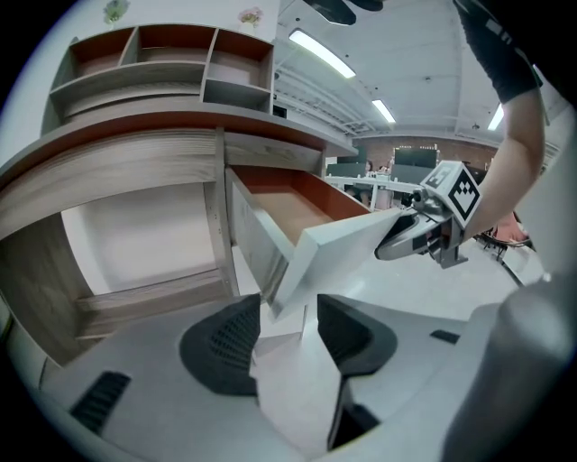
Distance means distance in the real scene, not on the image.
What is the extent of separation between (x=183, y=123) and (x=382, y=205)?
2421 mm

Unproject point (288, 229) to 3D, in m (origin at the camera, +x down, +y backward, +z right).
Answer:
(-0.001, -0.199, -0.003)

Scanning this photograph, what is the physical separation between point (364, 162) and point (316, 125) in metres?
2.557

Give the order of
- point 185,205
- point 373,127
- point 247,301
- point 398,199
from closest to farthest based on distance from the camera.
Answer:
1. point 247,301
2. point 185,205
3. point 398,199
4. point 373,127

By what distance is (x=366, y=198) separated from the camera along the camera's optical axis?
2205 millimetres

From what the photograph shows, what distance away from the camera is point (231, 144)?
0.160m

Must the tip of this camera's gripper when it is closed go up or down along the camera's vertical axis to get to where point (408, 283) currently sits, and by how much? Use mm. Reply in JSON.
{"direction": "down", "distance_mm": 322}

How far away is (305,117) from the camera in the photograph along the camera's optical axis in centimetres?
313.3

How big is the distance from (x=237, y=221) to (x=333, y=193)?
6.86 inches

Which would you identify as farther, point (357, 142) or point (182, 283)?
point (357, 142)

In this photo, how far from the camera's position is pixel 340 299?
8.3cm

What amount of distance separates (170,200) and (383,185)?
2242 mm

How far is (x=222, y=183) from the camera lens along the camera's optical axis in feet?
0.536

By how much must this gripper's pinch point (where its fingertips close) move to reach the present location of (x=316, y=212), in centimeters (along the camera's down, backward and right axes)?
(-8.8, -14.5, 4.3)

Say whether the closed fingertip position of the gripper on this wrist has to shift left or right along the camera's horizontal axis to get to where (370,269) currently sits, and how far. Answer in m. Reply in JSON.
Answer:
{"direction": "right", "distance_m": 0.562}

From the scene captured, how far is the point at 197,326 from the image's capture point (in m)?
0.053

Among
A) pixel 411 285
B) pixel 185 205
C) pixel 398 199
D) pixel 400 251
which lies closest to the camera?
pixel 400 251

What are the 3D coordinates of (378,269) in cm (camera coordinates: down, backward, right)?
(28.0, -86.2, 63.5)

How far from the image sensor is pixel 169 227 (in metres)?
0.293

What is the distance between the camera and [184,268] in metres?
0.347

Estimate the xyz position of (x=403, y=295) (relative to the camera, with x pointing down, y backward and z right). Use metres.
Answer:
(0.401, -0.648, 0.699)

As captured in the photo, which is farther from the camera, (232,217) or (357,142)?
(357,142)

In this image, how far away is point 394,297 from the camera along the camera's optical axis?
641 millimetres

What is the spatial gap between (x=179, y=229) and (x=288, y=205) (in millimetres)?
307

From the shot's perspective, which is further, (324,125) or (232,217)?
(324,125)

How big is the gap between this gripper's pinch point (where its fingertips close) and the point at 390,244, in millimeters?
152

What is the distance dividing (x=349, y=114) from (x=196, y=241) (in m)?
4.560
